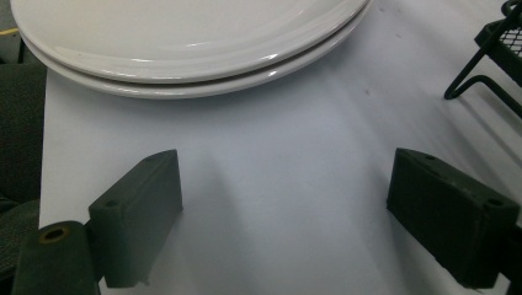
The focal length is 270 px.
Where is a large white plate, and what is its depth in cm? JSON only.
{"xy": [142, 41], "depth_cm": 14.3}
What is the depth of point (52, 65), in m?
0.119
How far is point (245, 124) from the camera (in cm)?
12.2
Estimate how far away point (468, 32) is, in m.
0.141
